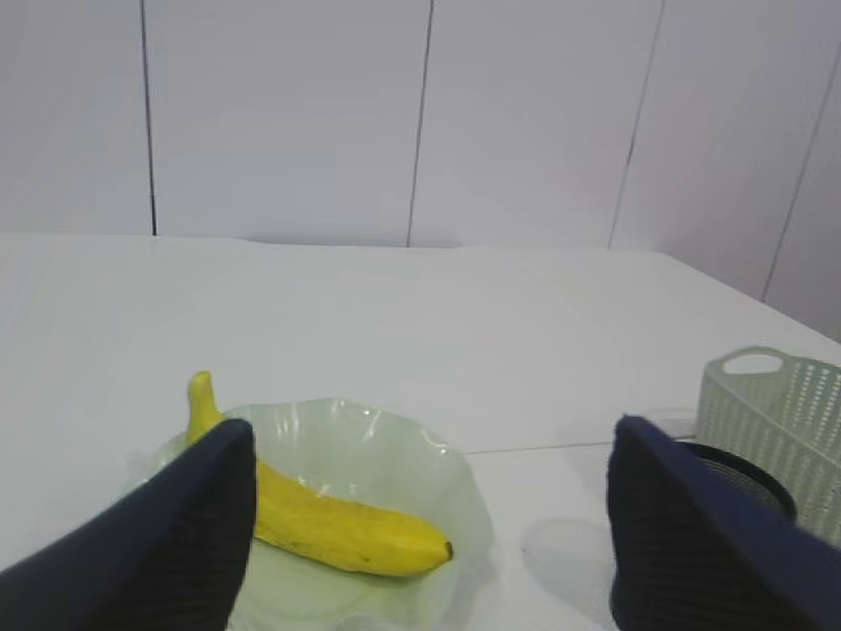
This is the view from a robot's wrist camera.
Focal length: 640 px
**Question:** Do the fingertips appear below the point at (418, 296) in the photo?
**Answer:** Yes.

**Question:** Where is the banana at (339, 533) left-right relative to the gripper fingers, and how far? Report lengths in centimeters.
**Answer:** 5 centimetres left.

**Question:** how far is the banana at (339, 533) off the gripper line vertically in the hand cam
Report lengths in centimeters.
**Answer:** 21 centimetres down.

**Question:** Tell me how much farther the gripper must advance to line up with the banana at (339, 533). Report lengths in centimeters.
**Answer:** About 22 centimetres.

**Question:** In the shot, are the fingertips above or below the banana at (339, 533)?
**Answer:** Above.

